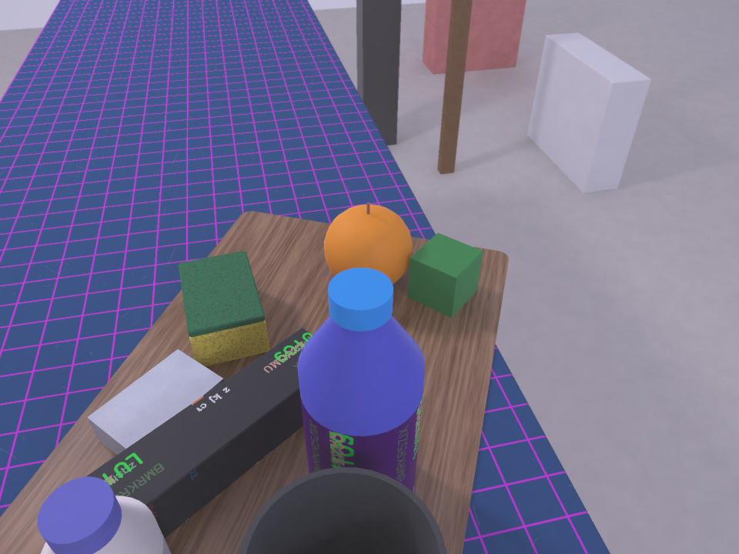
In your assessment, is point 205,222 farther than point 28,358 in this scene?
Yes

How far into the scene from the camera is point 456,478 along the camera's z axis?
0.38 metres

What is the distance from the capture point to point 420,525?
26.5 cm

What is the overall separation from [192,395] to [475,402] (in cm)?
19.9

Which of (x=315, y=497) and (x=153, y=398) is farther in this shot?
(x=153, y=398)

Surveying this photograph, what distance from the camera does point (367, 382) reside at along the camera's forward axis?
0.912ft

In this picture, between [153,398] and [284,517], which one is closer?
[284,517]

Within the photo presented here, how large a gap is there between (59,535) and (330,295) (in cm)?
14.7

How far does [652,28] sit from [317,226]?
4355 mm

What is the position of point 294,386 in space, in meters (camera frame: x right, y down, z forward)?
(-0.049, 0.072, 0.391)

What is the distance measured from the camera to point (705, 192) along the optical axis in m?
2.45

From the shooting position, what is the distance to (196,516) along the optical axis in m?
0.36

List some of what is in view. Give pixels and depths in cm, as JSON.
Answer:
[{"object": "sponge", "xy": [222, 308], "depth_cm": 44.8}, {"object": "block", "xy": [444, 274], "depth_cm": 47.7}]

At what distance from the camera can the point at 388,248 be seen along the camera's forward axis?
1.581ft

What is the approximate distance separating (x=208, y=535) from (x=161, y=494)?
0.146 feet

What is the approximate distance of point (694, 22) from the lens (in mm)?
4190

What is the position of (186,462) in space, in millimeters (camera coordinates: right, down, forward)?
(-107, 108, 347)

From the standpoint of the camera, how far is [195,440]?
35.9 centimetres
